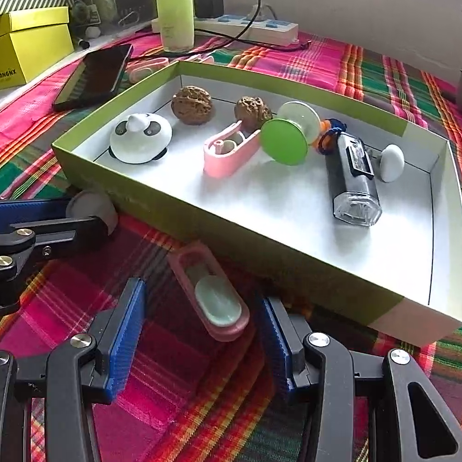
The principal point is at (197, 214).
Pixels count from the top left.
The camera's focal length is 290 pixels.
Relative to the camera, what is the 3D location of the white ball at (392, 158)? Give three values in centimetres along the axes x right, y down, z forward. [12.7, -3.7, 15.1]
Please state where the pink clip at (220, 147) is relative to the camera as three numbers (x, y, z) in centimetres, using axes x right, y down, z forward. [1.5, -4.3, 17.7]
